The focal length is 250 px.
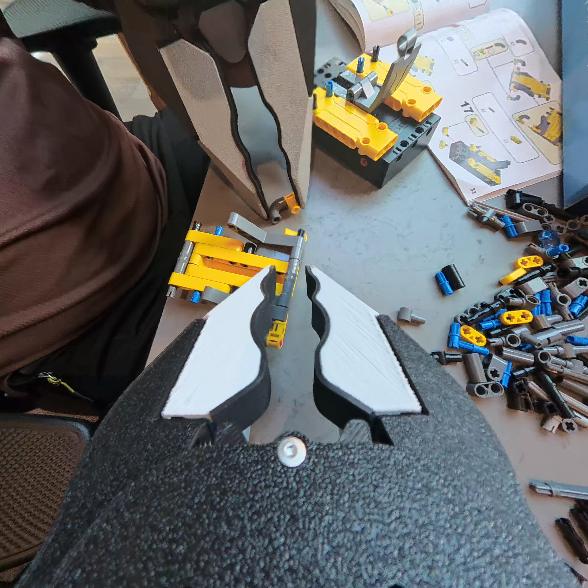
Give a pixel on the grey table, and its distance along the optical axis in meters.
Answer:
(366, 222), 0.183 meters

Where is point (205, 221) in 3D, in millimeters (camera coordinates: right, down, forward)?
(-69, -57, 193)

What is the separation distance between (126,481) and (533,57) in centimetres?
37.2

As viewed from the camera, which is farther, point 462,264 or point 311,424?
point 462,264

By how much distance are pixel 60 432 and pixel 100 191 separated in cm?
20.1

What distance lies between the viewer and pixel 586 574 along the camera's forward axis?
0.116 m

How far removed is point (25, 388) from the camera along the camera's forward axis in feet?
0.887

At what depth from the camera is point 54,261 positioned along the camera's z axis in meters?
0.206

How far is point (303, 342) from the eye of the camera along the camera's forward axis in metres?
0.160

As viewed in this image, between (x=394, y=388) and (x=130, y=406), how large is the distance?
0.071 meters

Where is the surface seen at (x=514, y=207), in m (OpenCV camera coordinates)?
(0.157, -0.061, 0.175)

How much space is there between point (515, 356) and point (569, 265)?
71mm

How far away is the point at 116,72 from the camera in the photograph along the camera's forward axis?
128.1 centimetres

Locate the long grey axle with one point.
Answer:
(294,258)

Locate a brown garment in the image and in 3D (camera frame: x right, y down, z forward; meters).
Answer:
(63, 190), at (-0.191, -0.086, 0.205)

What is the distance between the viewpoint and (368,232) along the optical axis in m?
0.180

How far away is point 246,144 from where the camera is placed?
21.4cm

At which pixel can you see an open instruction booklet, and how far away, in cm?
(496, 95), 20.4 cm

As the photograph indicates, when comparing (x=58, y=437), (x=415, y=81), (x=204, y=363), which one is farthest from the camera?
(x=415, y=81)

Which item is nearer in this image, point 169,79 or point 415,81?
point 169,79

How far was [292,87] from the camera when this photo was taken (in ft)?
0.447
